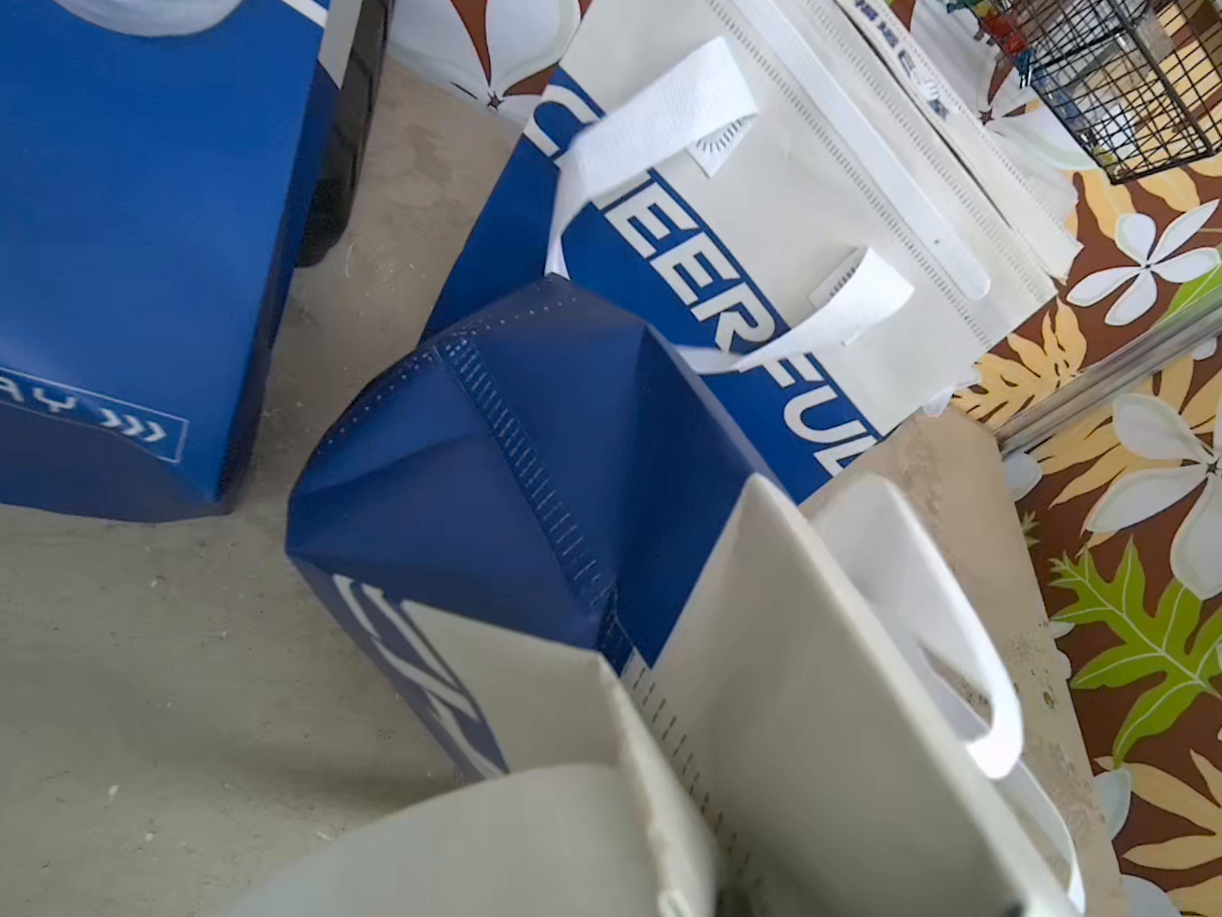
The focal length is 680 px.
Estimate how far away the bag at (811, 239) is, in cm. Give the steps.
Physical size ≈ 20.2 cm
Edge pixels: (540, 101), (1002, 337)
Size in the image = sqrt((1002 - 540)^2 + (337 - 101)^2) = 519 px
Depth = focal length * physical size / size in the image = 680 * 20.2 / 519 = 26.5 cm
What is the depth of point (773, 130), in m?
0.254
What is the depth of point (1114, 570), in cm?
79.1
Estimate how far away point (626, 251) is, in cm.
29.6
